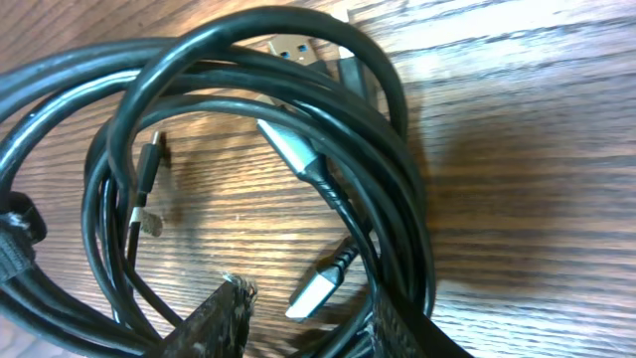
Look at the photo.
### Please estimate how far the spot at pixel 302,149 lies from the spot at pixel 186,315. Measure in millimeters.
117

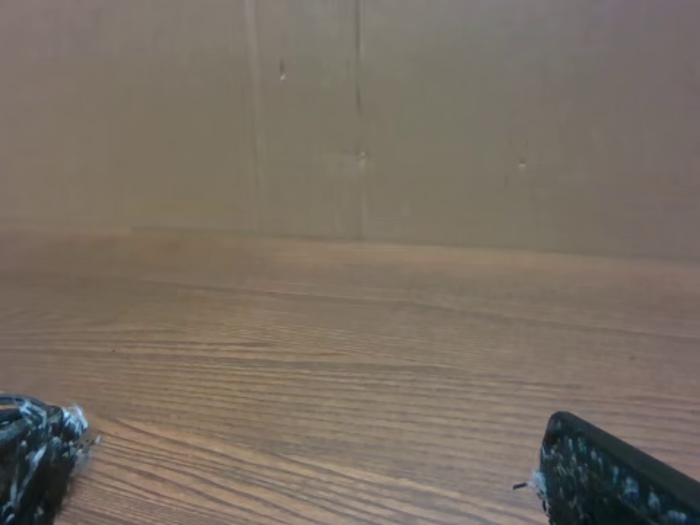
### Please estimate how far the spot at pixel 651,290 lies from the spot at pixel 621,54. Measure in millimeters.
244

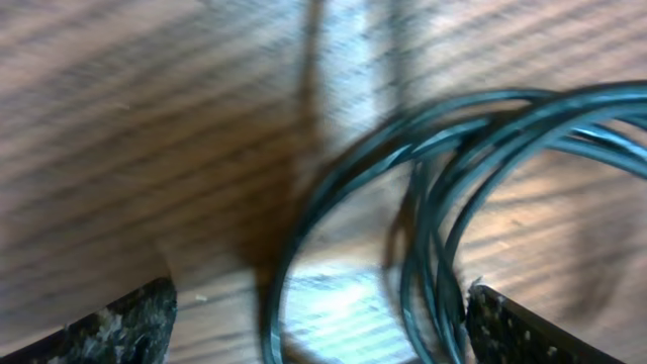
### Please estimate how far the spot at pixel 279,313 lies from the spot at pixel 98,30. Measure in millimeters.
92

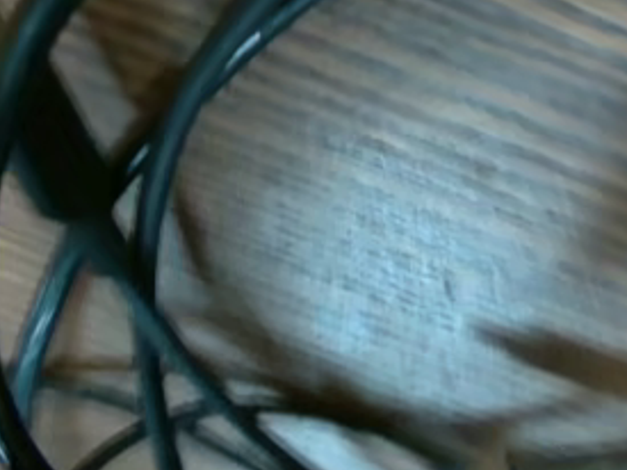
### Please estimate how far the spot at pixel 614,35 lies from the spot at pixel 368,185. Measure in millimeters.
37

